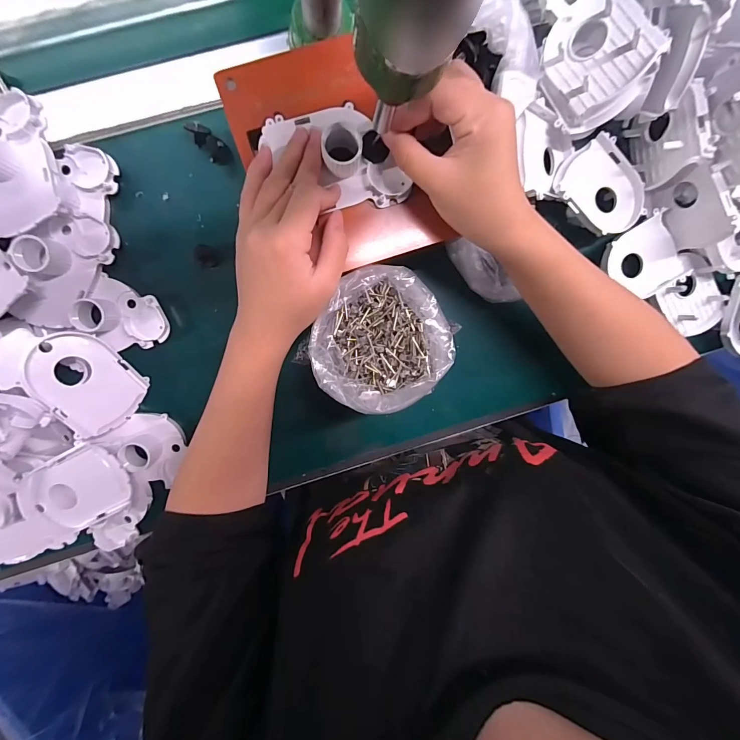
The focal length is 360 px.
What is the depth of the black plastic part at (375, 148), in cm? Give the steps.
Edges: (373, 129), (373, 164)
Real span ≈ 2.4 cm
Span in the image = 164 - 129 = 35 px
Depth = focal length * real span / span in the image = 360 * 2.4 / 35 = 24.7 cm
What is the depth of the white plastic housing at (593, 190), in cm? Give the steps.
Edges: (574, 152), (631, 228)
Real span ≈ 8.8 cm
Span in the image = sqrt((631 - 574)^2 + (228 - 152)^2) = 95 px
Depth = focal length * real span / span in the image = 360 * 8.8 / 95 = 33.3 cm
